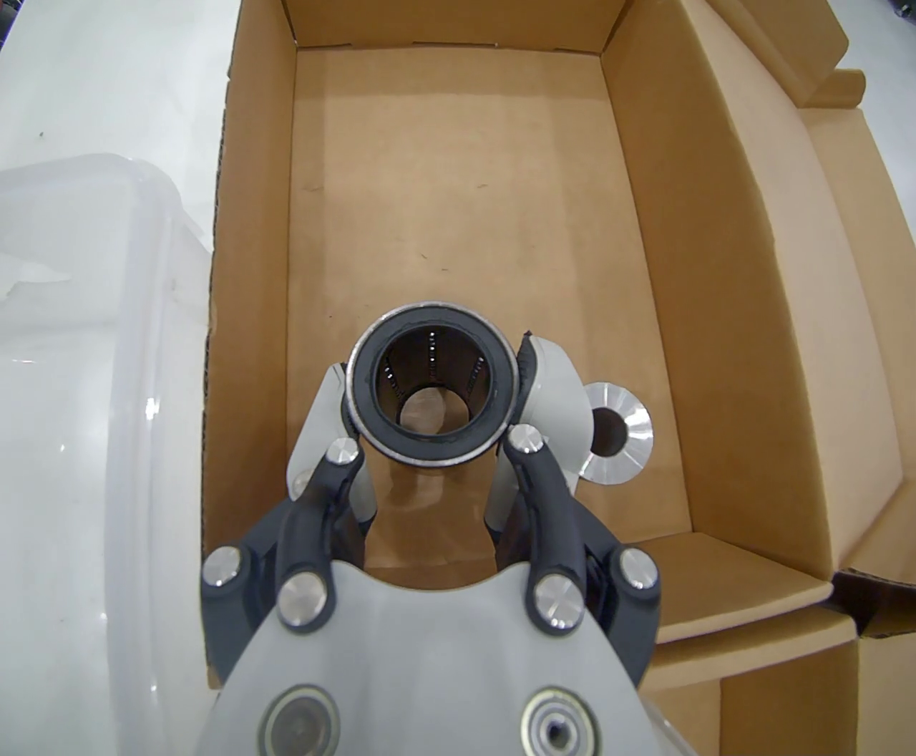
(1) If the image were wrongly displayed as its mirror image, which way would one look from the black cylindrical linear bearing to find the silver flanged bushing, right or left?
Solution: left
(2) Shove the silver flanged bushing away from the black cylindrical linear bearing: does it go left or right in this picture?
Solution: right
